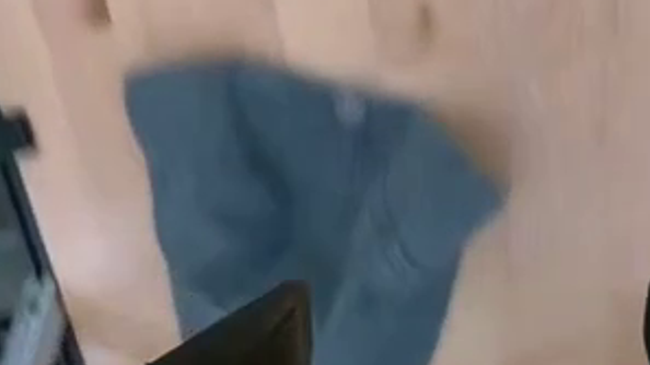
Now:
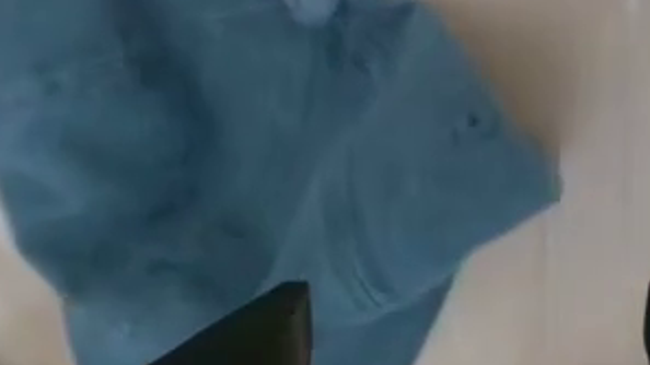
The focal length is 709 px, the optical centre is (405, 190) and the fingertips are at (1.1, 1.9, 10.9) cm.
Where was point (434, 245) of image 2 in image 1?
[442, 232]
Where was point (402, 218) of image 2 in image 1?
[420, 220]
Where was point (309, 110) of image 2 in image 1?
[352, 179]
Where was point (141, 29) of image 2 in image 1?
[249, 142]
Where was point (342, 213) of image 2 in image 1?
[384, 229]
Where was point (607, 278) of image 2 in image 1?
[556, 273]
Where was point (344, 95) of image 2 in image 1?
[376, 166]
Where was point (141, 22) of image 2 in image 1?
[249, 138]
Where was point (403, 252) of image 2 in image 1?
[424, 241]
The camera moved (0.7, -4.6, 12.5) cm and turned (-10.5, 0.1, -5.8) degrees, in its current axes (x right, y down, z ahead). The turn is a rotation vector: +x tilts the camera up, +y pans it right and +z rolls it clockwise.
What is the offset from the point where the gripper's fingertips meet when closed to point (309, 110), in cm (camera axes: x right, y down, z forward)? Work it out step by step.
In image 1: (352, 179)
Lens distortion: small
With the camera's turn undone = (352, 179) rotated by (10.5, -0.1, 5.8) degrees = (358, 42)
Shift in y = 42 − 110 = -68 px
Pixels from centre = 42 − 190 = -148 px
Depth = (focal length × move down − pixels from centre × move ahead) / shift = (709 × (-4.6) − (-148) × 12.5) / (-68) = (-3261.4 − (-1850)) / (-68) = -1411.4 / (-68) = 20.8 cm
Right of the camera = (x − centre x) × depth / focal length = (309 − 405) × 20.8 / 709 = -2.8 cm
Down from the camera = (y − centre y) × depth / focal length = (110 − 190) × 20.8 / 709 = -2.3 cm
From the fingertips = (right, down, depth) − fingertips = (-2.8, -2.3, 20.8) − (1.1, 1.9, 10.9) = (-3.9, -4.2, 9.9) cm
Between the fingers? no
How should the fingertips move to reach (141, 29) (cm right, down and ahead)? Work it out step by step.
In image 1: (249, 142)
Lens distortion: small
With the camera's turn undone = (249, 142) rotated by (10.5, -0.1, 5.8) degrees = (255, -8)
Shift in x = 255 − 141 = 114 px
Pixels from centre = 255 − 405 = -150 px
Depth = (focal length × move right − pixels from centre × move ahead) / shift = (709 × 0.7 − (-150) × 12.5) / 114 = (496.3 − (-1875)) / 114 = 2371.3 / 114 = 20.8 cm
Right of the camera = (x − centre x) × depth / focal length = (141 − 405) × 20.8 / 709 = -7.7 cm
Down from the camera = (y − centre y) × depth / focal length = (29 − 190) × 20.8 / 709 = -4.7 cm
From the fingertips = (right, down, depth) − fingertips = (-7.7, -4.7, 20.8) − (1.1, 1.9, 10.9) = (-8.8, -6.6, 9.9) cm
Between the fingers? no
